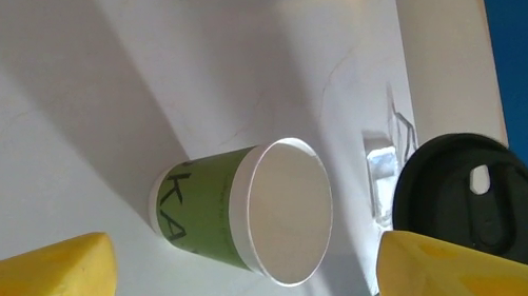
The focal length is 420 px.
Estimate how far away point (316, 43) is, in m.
0.512
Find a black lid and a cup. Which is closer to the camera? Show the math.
Black lid: pixel (504, 221), depth ≈ 20.6 cm
Cup: pixel (274, 218), depth ≈ 29.9 cm
Compare the depths: 20.6 < 29.9
Closer to the camera: black lid
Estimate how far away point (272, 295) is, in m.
0.387
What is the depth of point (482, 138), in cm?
21.7
